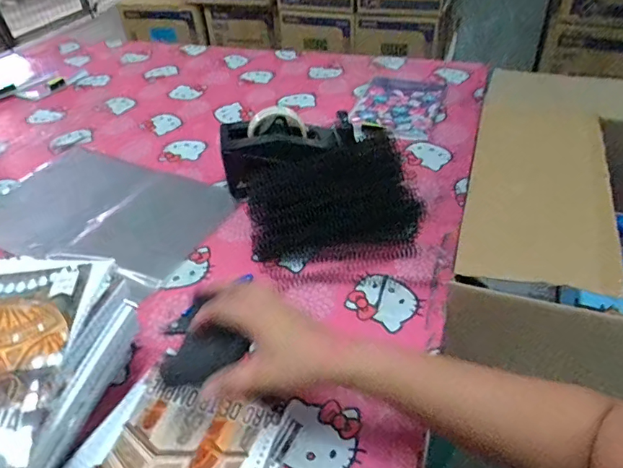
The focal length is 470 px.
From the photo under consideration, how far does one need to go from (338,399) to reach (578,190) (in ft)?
1.683

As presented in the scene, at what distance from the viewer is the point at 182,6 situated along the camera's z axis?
6.709 ft

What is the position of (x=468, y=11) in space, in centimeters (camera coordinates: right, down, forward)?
(62.9, -89.1, 189.7)

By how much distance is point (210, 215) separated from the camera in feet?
2.297

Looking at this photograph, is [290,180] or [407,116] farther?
[407,116]

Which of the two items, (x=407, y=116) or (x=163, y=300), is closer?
(x=163, y=300)

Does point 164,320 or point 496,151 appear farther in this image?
point 496,151

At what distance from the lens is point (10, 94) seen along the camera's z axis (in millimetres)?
1075

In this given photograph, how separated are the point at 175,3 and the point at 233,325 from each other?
6.785ft

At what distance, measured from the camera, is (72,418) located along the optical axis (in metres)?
0.405

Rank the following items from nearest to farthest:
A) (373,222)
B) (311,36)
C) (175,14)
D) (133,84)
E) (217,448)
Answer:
(217,448)
(373,222)
(133,84)
(311,36)
(175,14)

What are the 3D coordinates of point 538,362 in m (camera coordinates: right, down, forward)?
(0.284, 0.161, 0.592)

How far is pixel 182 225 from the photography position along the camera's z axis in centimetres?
69.4

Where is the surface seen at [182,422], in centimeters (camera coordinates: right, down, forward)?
(-12.0, 17.5, 44.1)

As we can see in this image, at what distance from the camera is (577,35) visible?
140.5cm

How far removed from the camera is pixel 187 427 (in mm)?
436

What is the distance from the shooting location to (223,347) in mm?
389

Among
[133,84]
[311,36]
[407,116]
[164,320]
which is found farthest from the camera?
[311,36]

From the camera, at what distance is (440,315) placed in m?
0.547

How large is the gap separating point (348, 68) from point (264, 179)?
50.1 centimetres

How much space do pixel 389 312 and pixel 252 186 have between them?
27.4 cm

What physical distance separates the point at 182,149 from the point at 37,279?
437mm

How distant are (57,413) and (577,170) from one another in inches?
28.64
